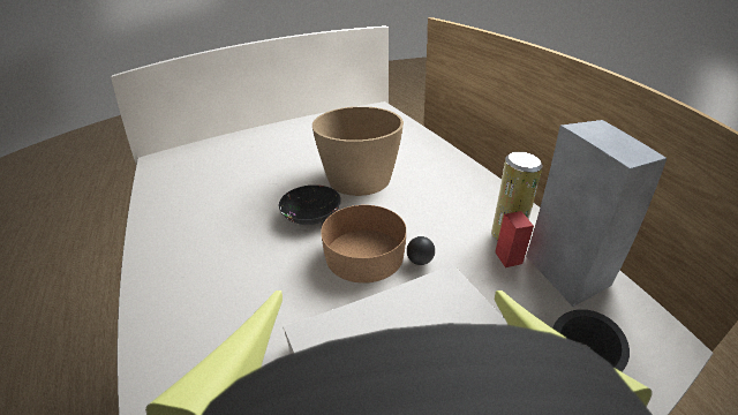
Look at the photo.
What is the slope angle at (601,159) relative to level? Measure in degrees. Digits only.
89
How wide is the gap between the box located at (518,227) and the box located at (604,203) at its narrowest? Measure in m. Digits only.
0.013
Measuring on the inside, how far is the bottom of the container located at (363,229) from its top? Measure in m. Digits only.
0.045
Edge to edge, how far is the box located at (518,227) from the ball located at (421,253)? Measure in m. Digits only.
0.094
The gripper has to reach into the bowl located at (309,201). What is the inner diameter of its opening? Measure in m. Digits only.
0.095
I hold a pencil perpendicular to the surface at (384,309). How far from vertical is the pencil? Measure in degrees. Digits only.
0
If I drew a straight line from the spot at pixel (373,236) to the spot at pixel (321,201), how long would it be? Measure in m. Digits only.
0.125
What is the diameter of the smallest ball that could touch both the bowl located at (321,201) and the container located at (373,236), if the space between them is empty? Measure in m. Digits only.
0.025
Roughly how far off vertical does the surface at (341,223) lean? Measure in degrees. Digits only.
3
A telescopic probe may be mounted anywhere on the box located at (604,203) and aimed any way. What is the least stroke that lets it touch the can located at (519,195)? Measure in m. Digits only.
0.025
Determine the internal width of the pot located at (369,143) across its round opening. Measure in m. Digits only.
0.149
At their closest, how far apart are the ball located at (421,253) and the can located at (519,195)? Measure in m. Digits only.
0.106
